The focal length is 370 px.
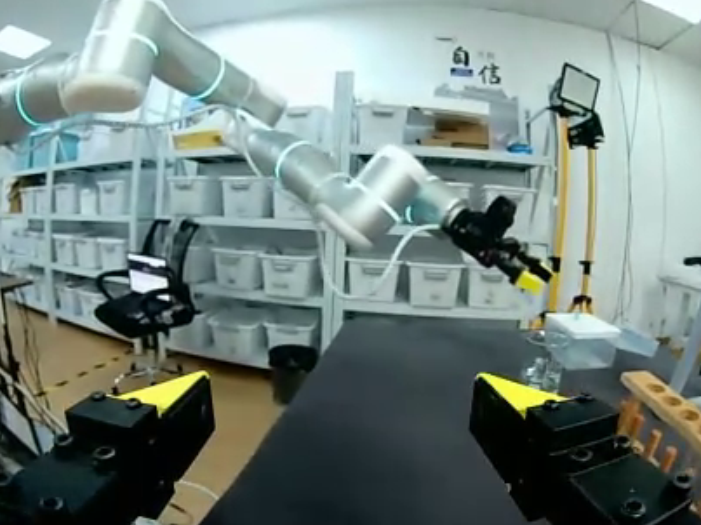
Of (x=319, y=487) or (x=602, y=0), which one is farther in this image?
(x=602, y=0)

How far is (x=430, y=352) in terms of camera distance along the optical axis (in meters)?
0.615

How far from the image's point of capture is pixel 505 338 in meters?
0.683

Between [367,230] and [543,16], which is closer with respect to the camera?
[367,230]

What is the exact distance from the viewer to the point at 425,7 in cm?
220.1

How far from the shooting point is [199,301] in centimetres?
242.9

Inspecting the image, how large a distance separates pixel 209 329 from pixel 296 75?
6.086 ft

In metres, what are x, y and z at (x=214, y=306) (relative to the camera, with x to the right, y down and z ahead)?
(-0.918, 0.305, 2.365)

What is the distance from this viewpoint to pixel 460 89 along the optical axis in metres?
2.232

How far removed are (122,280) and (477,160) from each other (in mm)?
2316

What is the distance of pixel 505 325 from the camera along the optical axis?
208.5 centimetres

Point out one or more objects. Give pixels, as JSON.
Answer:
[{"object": "rack", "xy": [694, 444]}]

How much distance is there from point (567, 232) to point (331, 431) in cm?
236.4

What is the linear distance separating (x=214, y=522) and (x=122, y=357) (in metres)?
2.425

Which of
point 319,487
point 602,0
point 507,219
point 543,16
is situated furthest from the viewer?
point 543,16

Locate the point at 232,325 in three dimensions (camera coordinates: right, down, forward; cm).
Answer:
(-68.8, 37.4, 204.9)

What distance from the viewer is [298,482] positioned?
0.269 meters

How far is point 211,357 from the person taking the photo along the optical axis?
2.130 m
